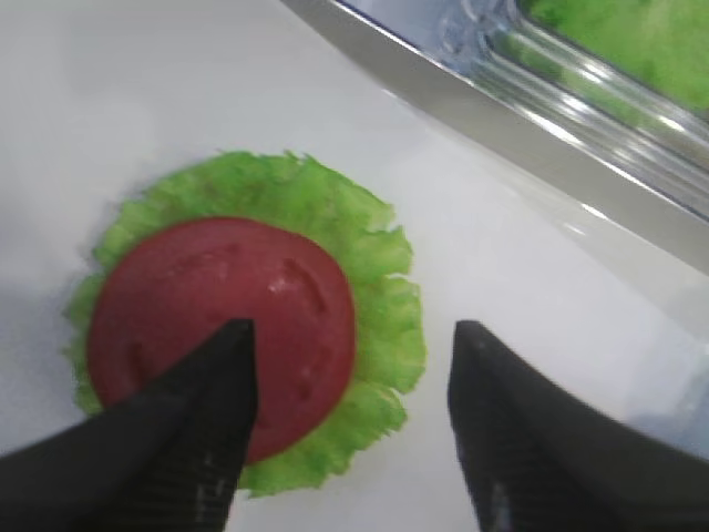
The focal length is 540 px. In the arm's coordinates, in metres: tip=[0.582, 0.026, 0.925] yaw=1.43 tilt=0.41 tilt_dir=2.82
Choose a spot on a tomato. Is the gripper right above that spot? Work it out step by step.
Tomato: pixel (212, 310)
Going straight down, the gripper lands at: (341, 329)
Offset right in the picture ~ -0.041 m
Offset up in the picture ~ 0.006 m
Picture right, in the arm's axes = (cos(yaw), sin(yaw)) = (cos(1.43), sin(1.43)) = (0.140, 0.990)
Picture up, in the arm's axes = (-sin(yaw), cos(yaw)) = (-0.990, 0.140)
Move = offset right * picture right + offset up * picture up = -0.041 * (0.140, 0.990) + 0.006 * (-0.990, 0.140) = (-0.012, -0.040) m
New position = tip + move = (0.582, 0.026) + (-0.012, -0.040) = (0.570, -0.014) m
Distance to move = sqrt((-0.012)**2 + (-0.040)**2) = 0.042 m
Lined up (within 0.02 m)? 0.042 >= 0.02, so no
